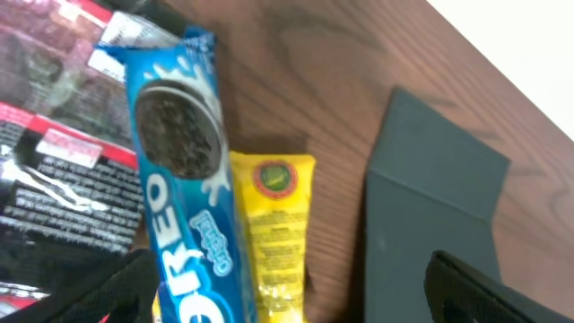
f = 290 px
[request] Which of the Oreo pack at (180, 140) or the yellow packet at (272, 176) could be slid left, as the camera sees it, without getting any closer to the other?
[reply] the Oreo pack
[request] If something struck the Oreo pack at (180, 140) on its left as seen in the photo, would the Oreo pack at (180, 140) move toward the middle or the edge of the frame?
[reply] the middle
